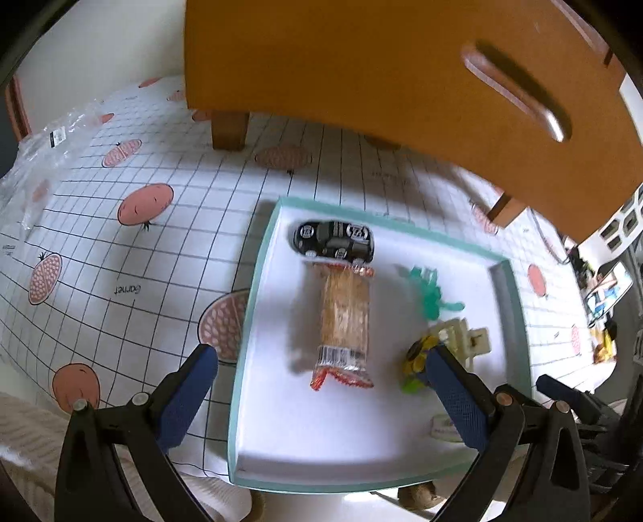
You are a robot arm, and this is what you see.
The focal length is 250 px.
est. distance the surface at (326, 359) to the surface at (212, 340)	9.2 centimetres.
est. distance the surface at (523, 351) to the surface at (303, 187)	32.0 centimetres.
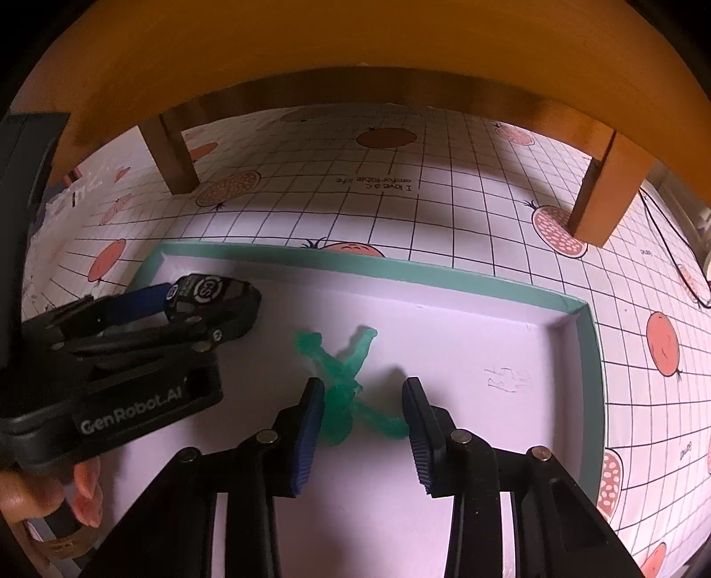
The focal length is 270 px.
est. distance the surface at (467, 172) to the surface at (362, 289)	16.5 centimetres.
est. distance the surface at (350, 368) to the surface at (406, 129)	27.3 centimetres.
